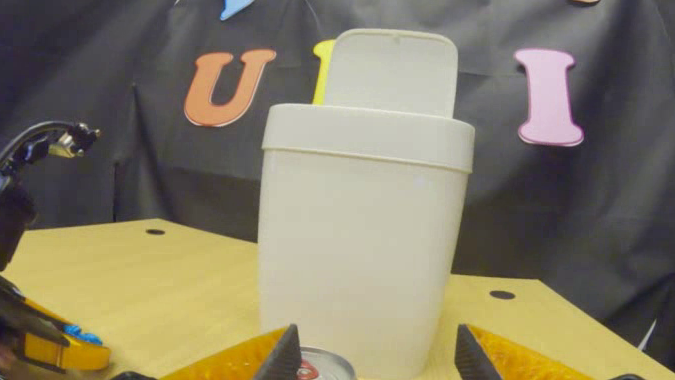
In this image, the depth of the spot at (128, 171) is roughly 1026 millimetres.
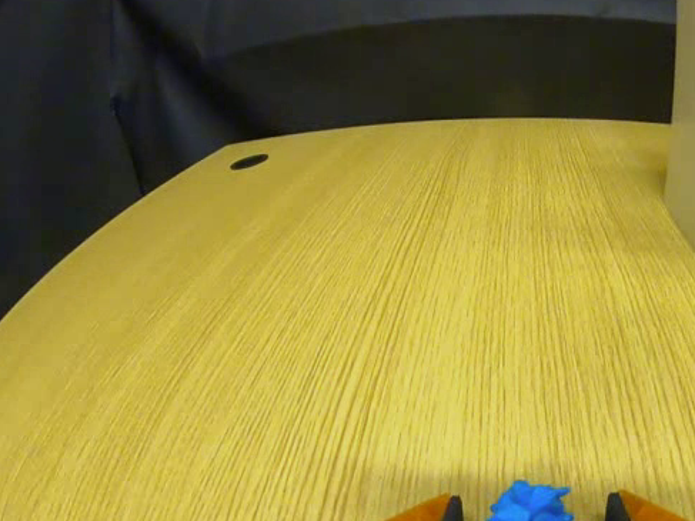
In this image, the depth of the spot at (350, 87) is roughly 623 millimetres.
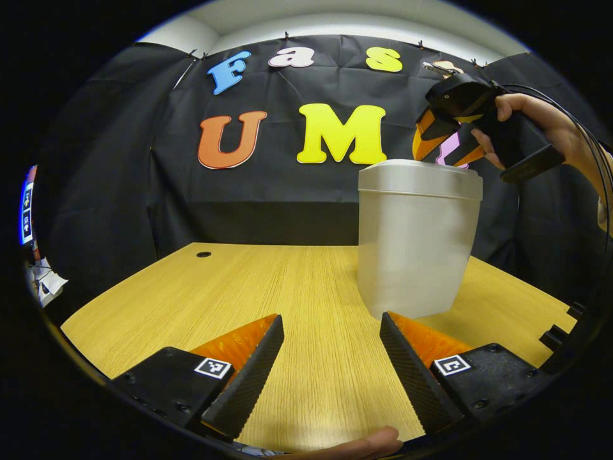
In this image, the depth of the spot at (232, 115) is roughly 681 millimetres.
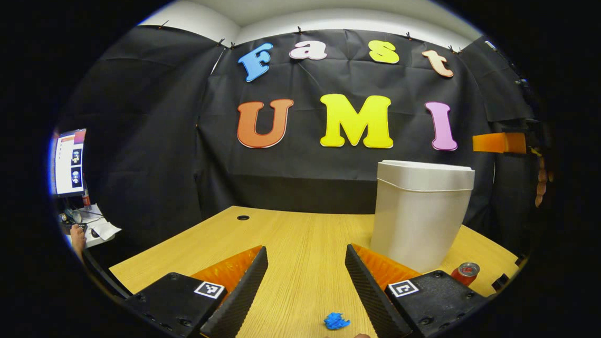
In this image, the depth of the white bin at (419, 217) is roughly 216 millimetres.
